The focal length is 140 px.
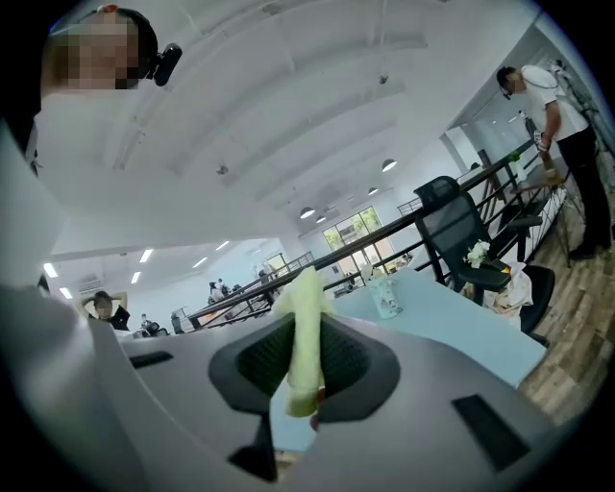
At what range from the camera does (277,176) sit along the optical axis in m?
4.314

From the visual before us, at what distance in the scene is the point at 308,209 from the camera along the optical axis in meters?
4.562

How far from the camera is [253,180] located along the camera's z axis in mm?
3888

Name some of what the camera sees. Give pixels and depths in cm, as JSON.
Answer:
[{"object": "cloth", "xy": [306, 298], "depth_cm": 9.5}]

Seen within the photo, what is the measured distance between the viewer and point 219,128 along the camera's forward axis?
1.961m

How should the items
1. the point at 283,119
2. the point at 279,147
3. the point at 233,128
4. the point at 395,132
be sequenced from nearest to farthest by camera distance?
the point at 233,128 → the point at 283,119 → the point at 279,147 → the point at 395,132

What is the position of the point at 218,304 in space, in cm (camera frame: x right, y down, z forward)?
(-98.1, 72.0, 137.8)

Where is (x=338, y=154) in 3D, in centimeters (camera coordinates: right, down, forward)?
(113.1, -299.2, 450.3)

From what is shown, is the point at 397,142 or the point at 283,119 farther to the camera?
the point at 397,142

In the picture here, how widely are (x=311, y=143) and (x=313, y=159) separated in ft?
2.412

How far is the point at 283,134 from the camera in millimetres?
2917

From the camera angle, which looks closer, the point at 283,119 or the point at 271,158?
the point at 283,119

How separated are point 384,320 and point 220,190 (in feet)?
14.105

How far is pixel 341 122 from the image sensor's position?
318.7 cm

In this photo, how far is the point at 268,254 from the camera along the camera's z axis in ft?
19.231

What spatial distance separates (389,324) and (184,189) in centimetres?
385.6

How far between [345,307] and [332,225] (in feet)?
19.848

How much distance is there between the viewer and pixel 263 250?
5854mm
